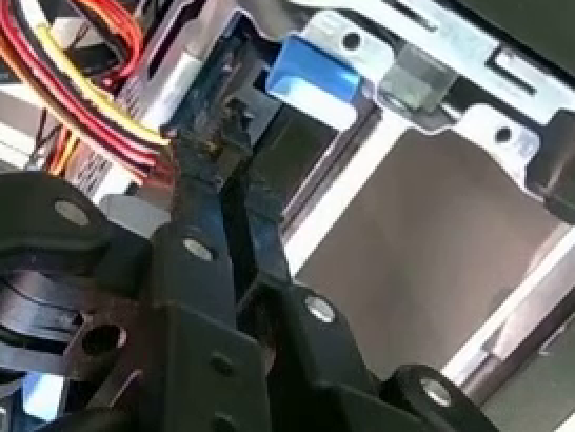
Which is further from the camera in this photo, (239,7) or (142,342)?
(239,7)

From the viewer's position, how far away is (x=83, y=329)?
10.9cm

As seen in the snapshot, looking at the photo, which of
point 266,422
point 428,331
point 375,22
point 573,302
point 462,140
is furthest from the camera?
point 462,140

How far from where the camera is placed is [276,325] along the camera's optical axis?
121mm

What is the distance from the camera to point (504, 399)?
0.177 meters

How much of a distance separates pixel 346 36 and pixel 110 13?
0.071 meters

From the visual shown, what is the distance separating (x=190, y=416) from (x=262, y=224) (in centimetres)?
6.6

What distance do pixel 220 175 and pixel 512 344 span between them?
69 mm

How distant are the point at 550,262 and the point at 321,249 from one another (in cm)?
13.9

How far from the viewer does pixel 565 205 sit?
0.538 ft

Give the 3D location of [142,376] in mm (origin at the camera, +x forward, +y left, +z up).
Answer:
(91, 16, -18)

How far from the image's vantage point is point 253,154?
16.4cm

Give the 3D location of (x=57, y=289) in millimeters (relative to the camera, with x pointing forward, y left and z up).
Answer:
(107, 30, -10)

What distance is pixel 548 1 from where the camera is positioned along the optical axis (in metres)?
0.140

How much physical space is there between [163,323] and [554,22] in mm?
84

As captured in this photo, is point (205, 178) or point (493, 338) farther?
point (493, 338)

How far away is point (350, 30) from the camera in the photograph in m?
0.151

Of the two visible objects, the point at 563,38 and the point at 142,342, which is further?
the point at 563,38

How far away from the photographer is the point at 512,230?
0.214 m

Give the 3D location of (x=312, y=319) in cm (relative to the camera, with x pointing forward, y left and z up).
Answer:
(12.3, -0.3, -1.5)

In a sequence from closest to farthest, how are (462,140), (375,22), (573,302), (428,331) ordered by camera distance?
(375,22) < (573,302) < (428,331) < (462,140)

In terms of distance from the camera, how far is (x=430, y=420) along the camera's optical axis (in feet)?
0.372
